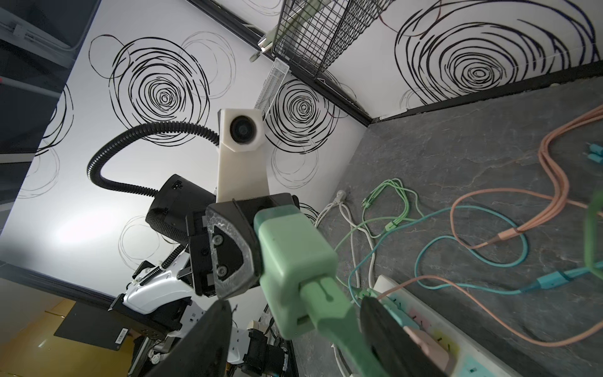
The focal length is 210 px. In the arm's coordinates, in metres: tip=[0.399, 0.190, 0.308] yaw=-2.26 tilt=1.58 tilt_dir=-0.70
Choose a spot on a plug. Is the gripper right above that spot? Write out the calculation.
Plug: pixel (294, 261)
Where the gripper would land: (292, 307)
Error right in the picture: about 0.022 m
Error up in the picture: about -0.001 m
Picture right, in the arm's axes = (cos(yaw), sin(yaw)) = (cos(-2.26), sin(-2.26)) = (-0.636, -0.772)
Picture up, in the arm's axes = (-sin(yaw), cos(yaw)) = (0.772, -0.636)
Move = error right * picture right + error up * picture up = 0.022 * (-0.636, -0.772) + (-0.001) * (0.772, -0.636) = (-0.015, -0.016) m
Target = tip + move = (0.399, 0.190) + (-0.015, -0.016) = (0.384, 0.174) m
Distance to move = sqrt((-0.015)^2 + (-0.016)^2) = 0.022 m
Lined up (within 0.02 m)? 0.022 >= 0.02, so no
